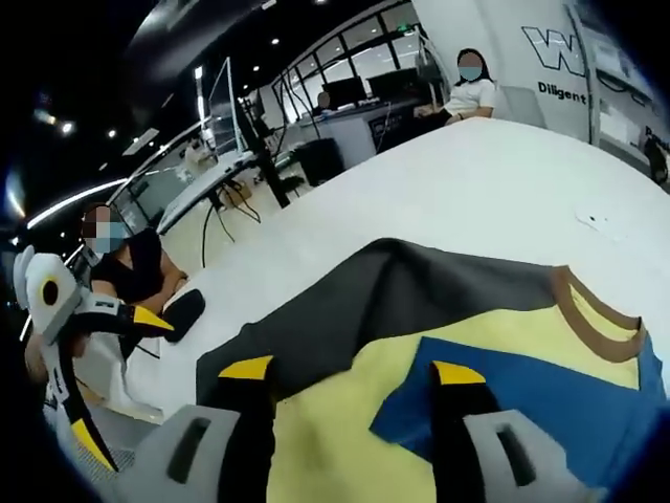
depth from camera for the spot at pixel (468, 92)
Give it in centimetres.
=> 98.7
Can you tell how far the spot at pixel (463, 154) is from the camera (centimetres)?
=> 38.0
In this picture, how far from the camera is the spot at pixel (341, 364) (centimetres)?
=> 14.8
